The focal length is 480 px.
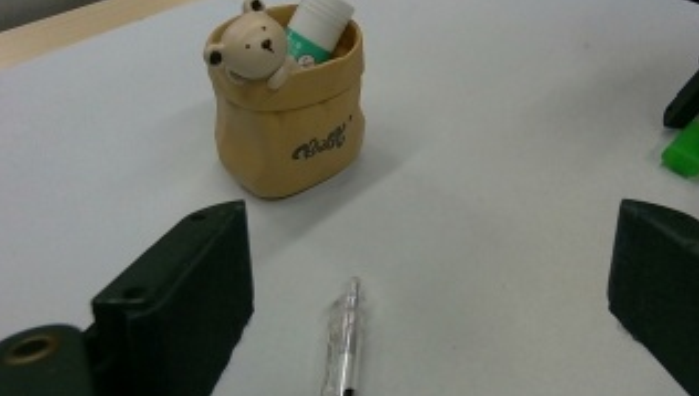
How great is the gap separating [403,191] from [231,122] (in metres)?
0.101

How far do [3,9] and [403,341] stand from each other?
2147 millimetres

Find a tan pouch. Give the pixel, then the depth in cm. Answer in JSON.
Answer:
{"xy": [286, 102], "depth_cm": 22.8}

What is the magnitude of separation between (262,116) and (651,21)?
1.250 feet

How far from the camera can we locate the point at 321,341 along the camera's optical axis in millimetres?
215

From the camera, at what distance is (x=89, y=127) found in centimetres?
31.6

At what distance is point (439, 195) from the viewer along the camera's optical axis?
273mm

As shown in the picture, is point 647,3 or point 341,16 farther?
point 647,3

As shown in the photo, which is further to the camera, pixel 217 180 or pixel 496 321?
pixel 217 180

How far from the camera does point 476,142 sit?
30.3cm

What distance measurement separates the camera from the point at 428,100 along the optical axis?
33.3 cm

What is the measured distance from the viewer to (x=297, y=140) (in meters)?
0.244

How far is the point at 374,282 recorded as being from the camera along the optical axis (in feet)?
0.773

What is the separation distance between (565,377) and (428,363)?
0.060 m

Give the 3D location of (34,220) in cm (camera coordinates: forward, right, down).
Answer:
(26.4, -16.3, 1.1)

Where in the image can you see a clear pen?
(339, 368)

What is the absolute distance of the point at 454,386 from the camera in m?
0.200

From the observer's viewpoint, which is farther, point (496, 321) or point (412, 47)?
point (412, 47)

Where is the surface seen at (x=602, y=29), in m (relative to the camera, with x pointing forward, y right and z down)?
(0.400, 0.222, -0.148)
